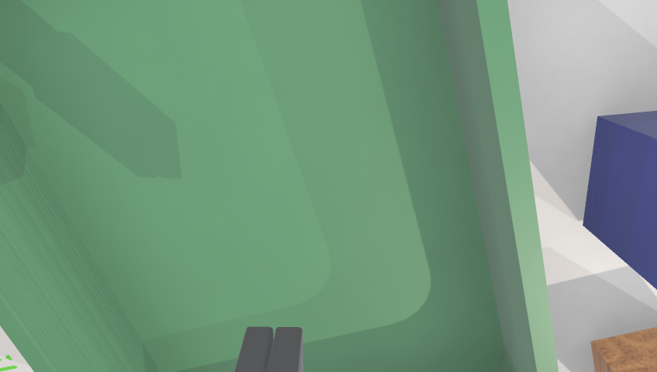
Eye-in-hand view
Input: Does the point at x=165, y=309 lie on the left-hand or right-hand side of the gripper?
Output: Left.
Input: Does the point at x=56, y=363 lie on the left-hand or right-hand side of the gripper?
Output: Left.
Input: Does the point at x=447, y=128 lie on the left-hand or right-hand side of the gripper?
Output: Right.
